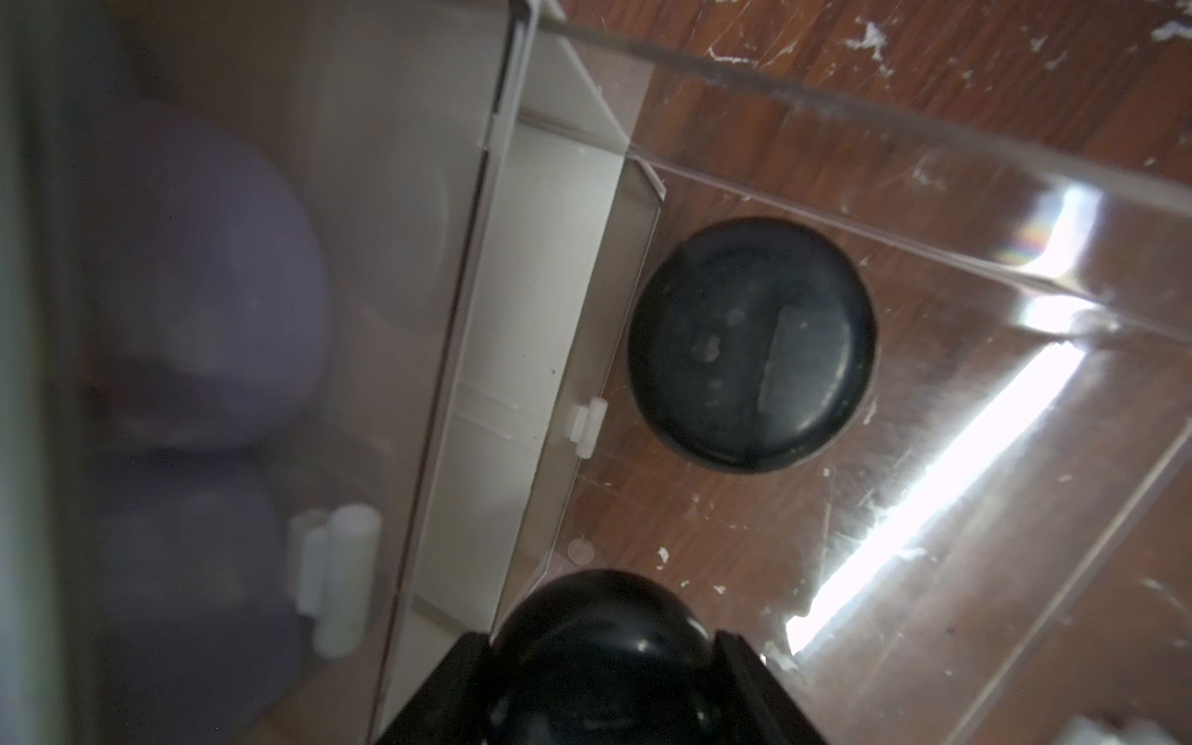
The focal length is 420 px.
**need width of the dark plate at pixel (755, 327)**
47 mm.

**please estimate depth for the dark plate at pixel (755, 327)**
80 mm.

